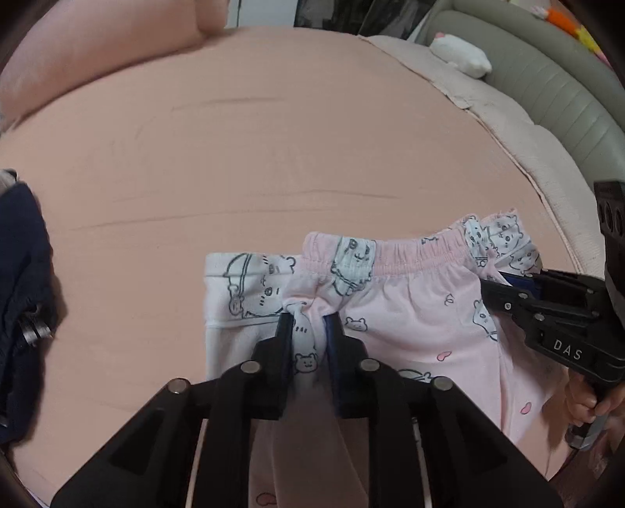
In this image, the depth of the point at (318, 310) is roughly 117 mm.
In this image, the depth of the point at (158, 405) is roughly 52 mm.
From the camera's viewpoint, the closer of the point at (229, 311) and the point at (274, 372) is the point at (274, 372).
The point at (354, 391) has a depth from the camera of 67 mm.
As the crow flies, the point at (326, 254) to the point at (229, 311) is 64 mm.
